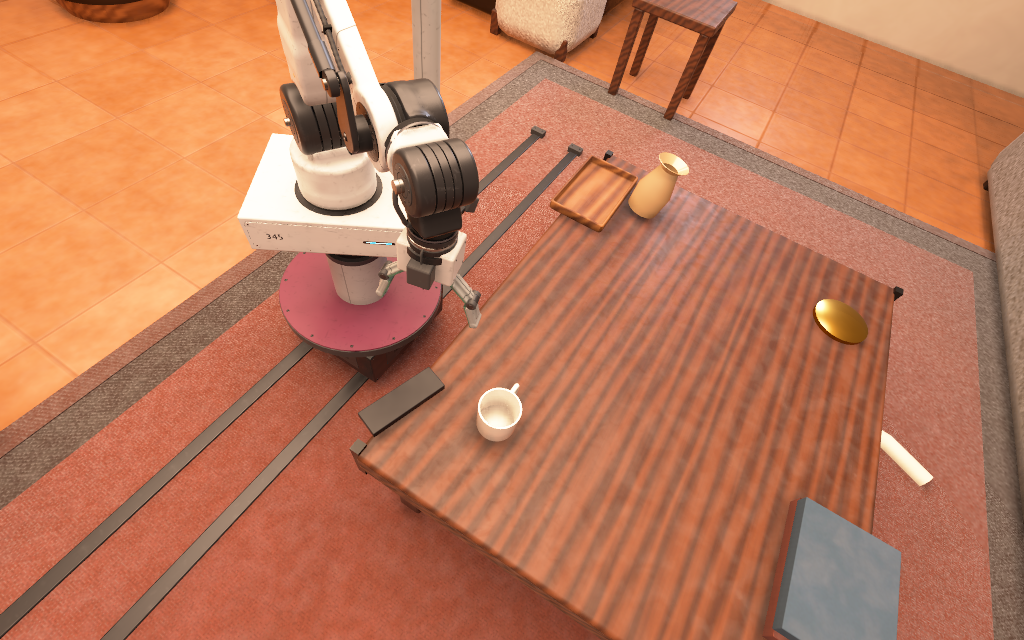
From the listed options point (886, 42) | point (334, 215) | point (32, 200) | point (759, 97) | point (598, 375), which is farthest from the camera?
point (886, 42)

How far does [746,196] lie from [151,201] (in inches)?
104.24

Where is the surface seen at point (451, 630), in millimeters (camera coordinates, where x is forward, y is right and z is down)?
(1127, -149, 762)

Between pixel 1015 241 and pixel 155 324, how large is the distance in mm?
3674

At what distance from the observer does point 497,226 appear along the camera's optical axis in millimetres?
1935

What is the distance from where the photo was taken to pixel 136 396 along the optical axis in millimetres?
1345

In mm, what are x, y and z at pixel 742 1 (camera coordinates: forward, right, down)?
(3954, 1985, -2743)

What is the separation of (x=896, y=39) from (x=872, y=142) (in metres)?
1.730

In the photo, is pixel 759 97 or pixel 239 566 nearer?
pixel 239 566

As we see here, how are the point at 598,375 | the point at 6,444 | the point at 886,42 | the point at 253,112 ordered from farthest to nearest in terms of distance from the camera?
1. the point at 886,42
2. the point at 253,112
3. the point at 6,444
4. the point at 598,375

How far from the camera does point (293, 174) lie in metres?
1.064

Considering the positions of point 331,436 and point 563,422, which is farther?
point 331,436

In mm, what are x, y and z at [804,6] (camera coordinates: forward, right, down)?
(3915, 2495, -2674)

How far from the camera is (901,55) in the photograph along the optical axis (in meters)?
3.760

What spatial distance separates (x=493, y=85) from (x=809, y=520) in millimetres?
2485

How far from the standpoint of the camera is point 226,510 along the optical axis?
3.939 ft

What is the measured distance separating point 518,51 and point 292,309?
239.5cm

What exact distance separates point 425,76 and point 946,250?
273.4 cm

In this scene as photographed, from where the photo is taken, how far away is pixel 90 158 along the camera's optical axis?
1885 mm

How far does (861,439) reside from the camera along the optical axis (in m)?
1.100

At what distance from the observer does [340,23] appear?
503 mm

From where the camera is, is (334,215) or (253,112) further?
(253,112)

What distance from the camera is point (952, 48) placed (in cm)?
362.8
